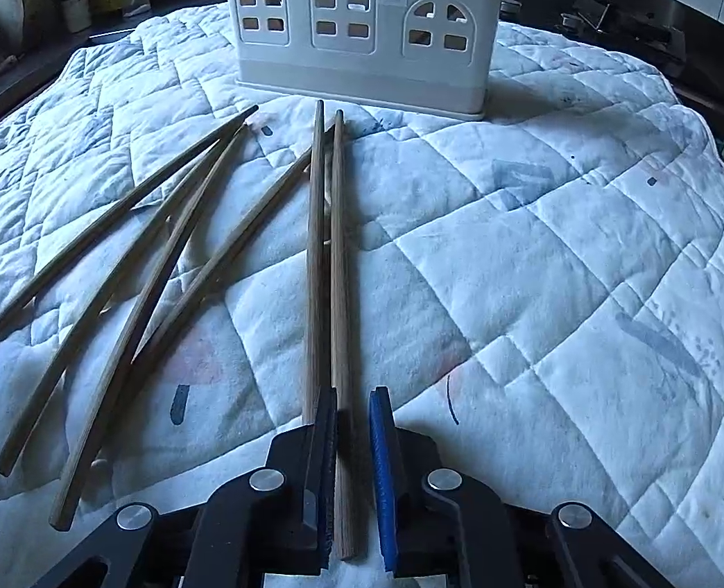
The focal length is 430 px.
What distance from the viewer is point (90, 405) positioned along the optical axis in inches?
4.85

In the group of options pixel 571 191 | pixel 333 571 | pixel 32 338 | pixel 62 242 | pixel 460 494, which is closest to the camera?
pixel 460 494

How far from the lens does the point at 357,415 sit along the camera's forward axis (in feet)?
0.439

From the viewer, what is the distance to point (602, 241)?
19.0cm

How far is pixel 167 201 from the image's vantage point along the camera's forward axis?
0.193 metres

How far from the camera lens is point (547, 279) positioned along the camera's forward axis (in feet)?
0.569

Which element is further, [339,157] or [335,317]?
[339,157]

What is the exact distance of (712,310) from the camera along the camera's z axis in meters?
0.162

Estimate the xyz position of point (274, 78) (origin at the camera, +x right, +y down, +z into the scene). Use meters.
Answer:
(-0.063, -0.158, 0.280)

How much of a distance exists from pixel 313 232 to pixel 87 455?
0.126 metres

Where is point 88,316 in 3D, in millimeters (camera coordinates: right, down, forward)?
(-111, 9, 148)

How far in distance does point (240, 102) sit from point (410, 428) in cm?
25.0

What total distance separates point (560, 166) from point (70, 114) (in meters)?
0.390

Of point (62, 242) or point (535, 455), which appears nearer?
point (535, 455)

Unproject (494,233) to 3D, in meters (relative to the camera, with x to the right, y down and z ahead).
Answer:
(0.061, -0.028, 0.191)

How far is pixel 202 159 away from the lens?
22.0 cm

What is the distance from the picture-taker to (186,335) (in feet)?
0.492

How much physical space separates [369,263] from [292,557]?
0.424 ft

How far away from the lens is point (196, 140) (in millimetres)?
239

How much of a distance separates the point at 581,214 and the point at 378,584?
0.638 feet

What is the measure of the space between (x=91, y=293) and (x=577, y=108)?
1.160ft

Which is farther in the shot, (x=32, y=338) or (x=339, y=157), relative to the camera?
(x=339, y=157)

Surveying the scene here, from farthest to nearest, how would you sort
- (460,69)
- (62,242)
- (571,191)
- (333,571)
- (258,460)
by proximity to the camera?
(460,69), (571,191), (62,242), (258,460), (333,571)
